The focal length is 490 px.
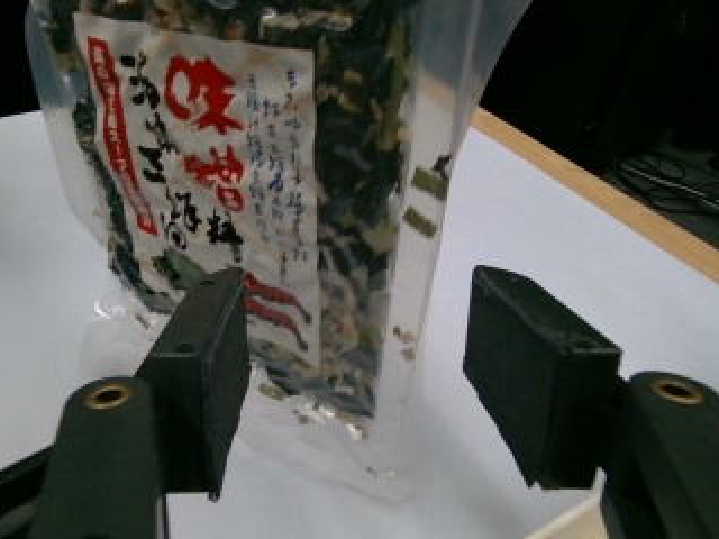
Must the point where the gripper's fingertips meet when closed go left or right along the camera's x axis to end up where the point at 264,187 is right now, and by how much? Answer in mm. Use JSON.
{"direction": "left", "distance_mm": 29}

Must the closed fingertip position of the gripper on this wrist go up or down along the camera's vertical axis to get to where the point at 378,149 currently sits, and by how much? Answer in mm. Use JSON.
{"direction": "up", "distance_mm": 39}

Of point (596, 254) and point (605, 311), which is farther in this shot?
point (596, 254)

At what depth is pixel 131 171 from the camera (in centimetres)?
17.4

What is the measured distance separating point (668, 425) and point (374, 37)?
9.8 centimetres

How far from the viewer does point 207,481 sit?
0.237 feet

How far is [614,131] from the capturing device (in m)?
1.61

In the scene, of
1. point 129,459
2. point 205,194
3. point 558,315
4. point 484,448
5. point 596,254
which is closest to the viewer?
point 129,459

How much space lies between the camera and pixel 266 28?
0.12 metres

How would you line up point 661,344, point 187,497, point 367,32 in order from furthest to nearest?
point 661,344 → point 187,497 → point 367,32

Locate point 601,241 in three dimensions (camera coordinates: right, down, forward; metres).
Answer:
(0.194, -0.023, 0.412)

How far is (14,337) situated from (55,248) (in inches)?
3.27

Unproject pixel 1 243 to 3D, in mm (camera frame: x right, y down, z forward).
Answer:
(-266, -19, 338)

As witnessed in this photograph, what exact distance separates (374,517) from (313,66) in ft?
0.67

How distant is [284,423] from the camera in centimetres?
26.4

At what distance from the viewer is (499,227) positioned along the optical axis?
41.2 cm

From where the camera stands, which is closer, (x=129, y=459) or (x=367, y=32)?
(x=129, y=459)

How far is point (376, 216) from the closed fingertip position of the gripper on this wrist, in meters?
0.04

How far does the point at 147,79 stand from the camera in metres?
0.15

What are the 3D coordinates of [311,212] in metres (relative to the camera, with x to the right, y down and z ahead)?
(-0.015, -0.018, 0.151)

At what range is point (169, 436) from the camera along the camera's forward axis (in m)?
0.07

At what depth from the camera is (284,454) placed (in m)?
0.25

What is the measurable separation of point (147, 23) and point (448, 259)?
0.28 metres

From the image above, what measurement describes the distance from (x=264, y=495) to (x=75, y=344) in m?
0.15

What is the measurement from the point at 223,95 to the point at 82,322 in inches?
8.77

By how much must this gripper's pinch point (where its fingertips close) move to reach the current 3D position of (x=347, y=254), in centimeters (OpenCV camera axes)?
(-0.3, -1.1, 4.1)
